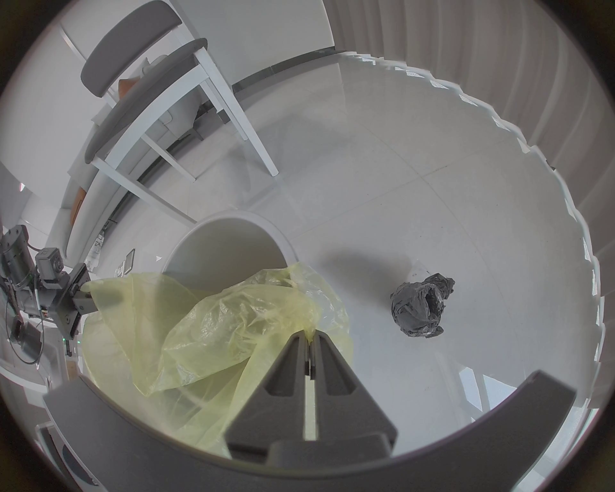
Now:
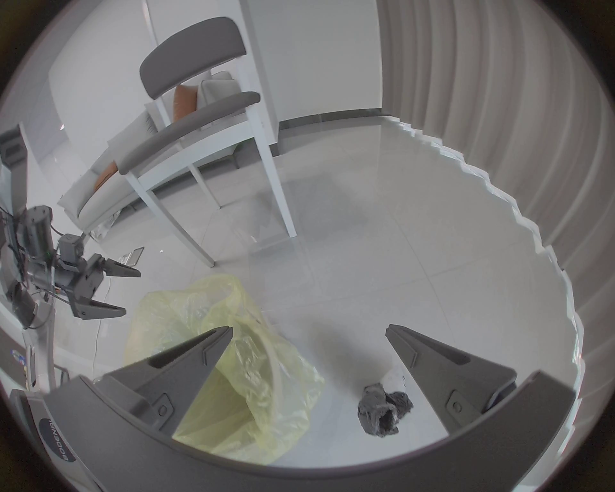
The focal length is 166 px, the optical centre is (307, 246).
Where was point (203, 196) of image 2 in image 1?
[178, 175]
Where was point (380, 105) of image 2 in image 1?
[332, 43]
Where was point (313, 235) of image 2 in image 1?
[295, 168]
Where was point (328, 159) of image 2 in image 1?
[291, 101]
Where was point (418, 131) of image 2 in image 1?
[379, 58]
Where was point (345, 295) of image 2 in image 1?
[342, 210]
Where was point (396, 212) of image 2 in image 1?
[373, 128]
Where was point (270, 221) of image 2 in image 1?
[248, 170]
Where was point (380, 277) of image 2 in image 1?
[373, 186]
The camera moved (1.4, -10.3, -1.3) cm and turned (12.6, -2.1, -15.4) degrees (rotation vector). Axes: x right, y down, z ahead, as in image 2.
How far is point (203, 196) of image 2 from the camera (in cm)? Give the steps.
Match in image 1: (178, 175)
Lens distortion: too large to triangulate
Estimated depth ~ 94.7 cm
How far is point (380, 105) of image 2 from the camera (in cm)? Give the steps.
Match in image 1: (332, 43)
Lens distortion: too large to triangulate
Estimated depth ~ 135.8 cm
